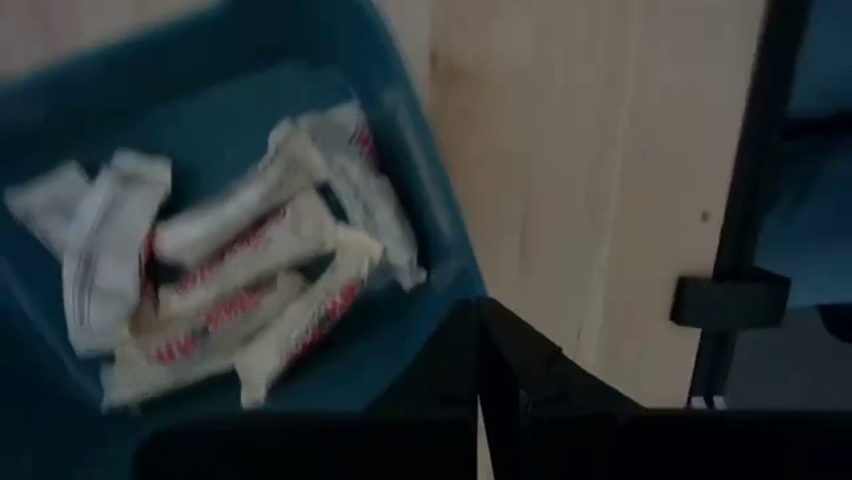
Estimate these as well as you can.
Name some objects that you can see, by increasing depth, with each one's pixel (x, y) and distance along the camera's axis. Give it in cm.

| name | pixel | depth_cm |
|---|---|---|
| white wrapped candy bar | [108, 232] | 17.1 |
| white wrapped candy bar | [292, 164] | 17.3 |
| white wrapped candy bar | [368, 199] | 17.7 |
| white wrapped candy bar | [48, 203] | 17.8 |
| blue plastic bin | [204, 92] | 17.9 |
| white wrapped candy bar | [302, 230] | 17.9 |
| white wrapped candy bar | [282, 342] | 18.2 |
| white wrapped candy bar | [159, 356] | 18.7 |
| black metal frame | [755, 174] | 21.0 |

